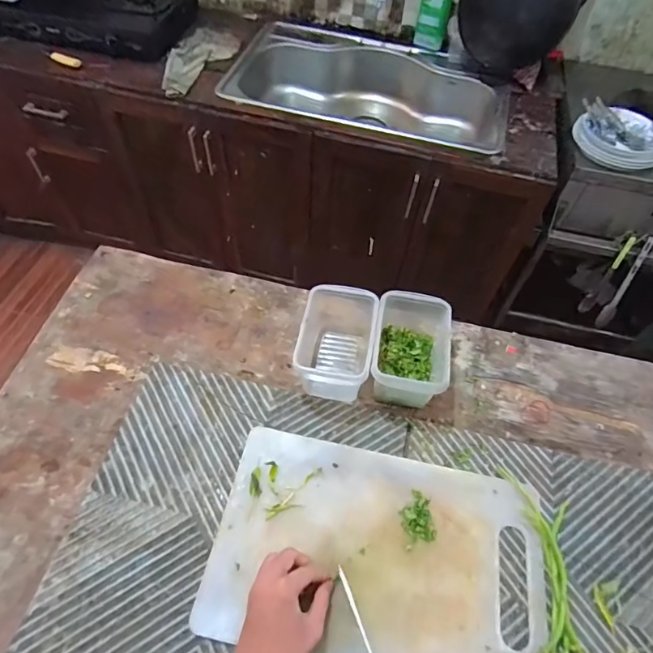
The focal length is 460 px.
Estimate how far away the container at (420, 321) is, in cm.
68.6
